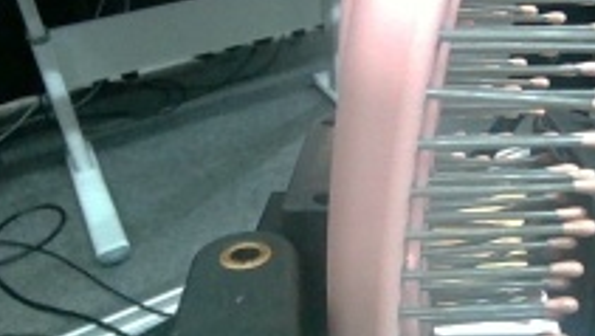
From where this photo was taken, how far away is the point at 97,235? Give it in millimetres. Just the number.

1445

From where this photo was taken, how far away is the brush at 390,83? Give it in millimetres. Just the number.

62

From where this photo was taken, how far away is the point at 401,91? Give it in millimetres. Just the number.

62

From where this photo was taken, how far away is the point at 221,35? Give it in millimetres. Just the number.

1690

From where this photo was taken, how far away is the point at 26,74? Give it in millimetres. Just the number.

1884

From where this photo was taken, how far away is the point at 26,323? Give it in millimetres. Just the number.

1311

